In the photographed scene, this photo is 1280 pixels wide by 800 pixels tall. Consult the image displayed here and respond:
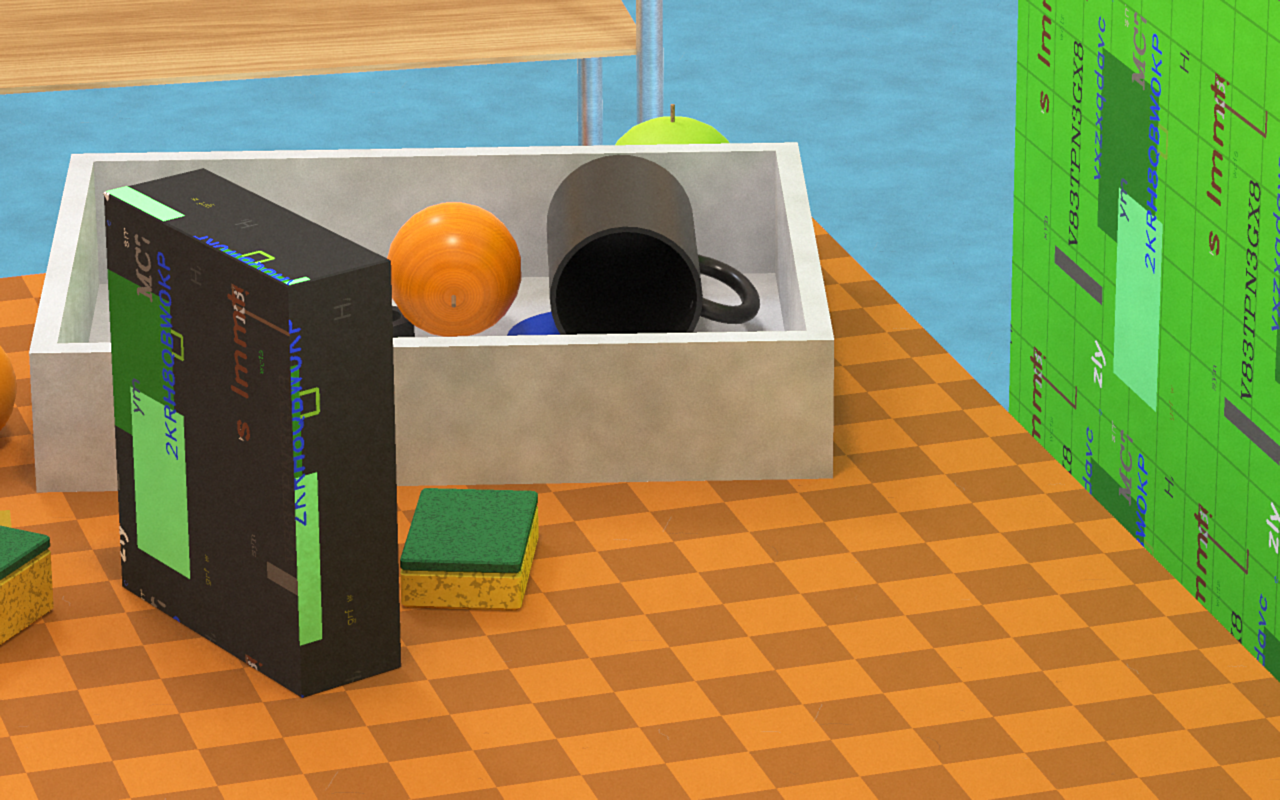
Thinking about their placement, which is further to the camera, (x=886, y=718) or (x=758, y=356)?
(x=758, y=356)

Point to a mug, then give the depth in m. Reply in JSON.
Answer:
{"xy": [632, 254], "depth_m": 2.800}

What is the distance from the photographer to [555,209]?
276.5 cm

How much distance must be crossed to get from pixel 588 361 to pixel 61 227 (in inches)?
12.97

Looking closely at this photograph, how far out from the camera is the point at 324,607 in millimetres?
2340

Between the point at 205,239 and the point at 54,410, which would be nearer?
the point at 205,239

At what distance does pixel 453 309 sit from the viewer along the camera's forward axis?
106.37 inches

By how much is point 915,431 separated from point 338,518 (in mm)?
421

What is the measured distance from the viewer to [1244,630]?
277.9cm

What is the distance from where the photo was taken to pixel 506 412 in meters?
2.567

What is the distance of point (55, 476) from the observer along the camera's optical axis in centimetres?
257.2

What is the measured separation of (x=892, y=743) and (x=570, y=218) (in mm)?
512

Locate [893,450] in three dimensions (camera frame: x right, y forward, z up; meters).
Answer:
(0.129, 2.620, -0.026)

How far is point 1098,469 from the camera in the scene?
2.962 metres

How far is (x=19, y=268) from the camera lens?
5159mm

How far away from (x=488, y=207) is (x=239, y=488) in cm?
51.2

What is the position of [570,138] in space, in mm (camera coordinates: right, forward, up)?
(-75, 5520, 281)

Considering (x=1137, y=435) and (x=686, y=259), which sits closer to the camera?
(x=686, y=259)
